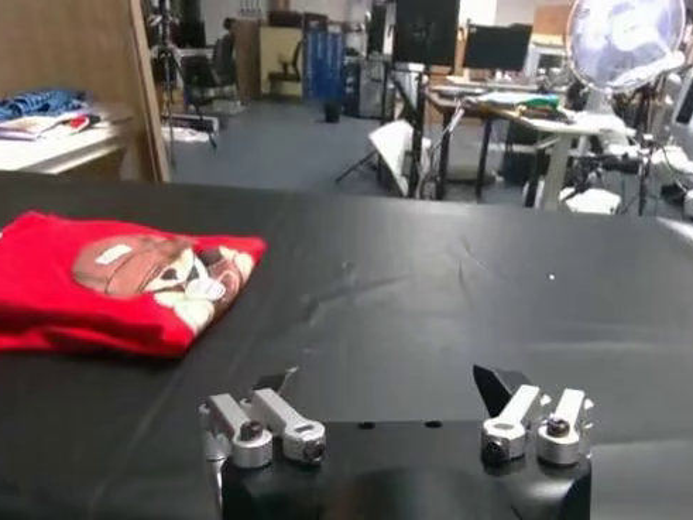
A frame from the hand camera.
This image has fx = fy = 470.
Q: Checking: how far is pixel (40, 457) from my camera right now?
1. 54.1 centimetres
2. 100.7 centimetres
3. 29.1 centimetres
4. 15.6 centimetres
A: 3. 29.1 centimetres
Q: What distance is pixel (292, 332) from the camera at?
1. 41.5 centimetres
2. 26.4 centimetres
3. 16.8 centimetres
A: 1. 41.5 centimetres
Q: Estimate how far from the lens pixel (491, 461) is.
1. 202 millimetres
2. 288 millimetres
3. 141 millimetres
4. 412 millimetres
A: 3. 141 millimetres
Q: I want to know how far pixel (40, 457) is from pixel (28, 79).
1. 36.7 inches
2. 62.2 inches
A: 2. 62.2 inches
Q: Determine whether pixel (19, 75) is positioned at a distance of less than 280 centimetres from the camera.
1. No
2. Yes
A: 2. Yes
